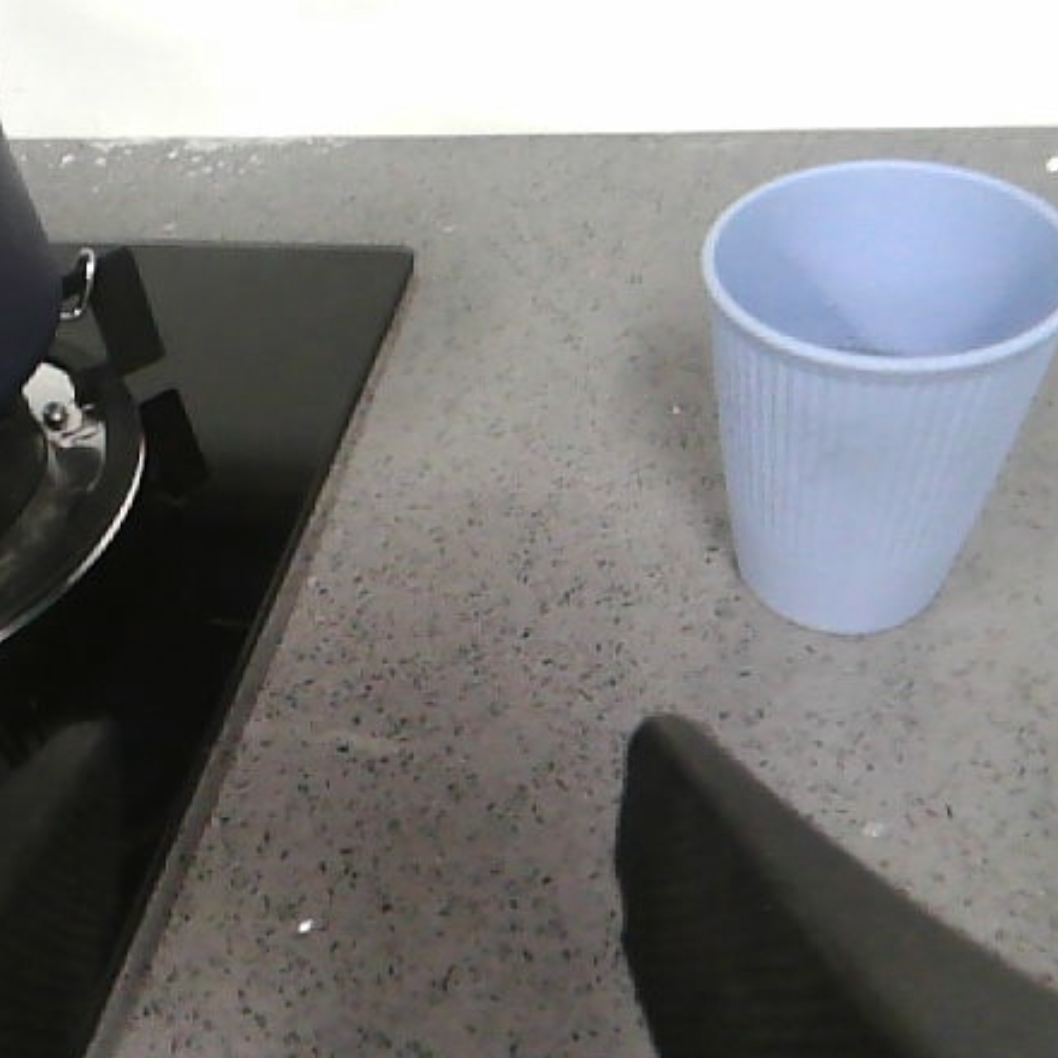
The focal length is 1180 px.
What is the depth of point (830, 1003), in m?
0.070
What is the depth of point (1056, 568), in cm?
33.6
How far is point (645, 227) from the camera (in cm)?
48.8
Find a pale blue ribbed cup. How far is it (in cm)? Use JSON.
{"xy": [895, 299], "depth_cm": 31.7}
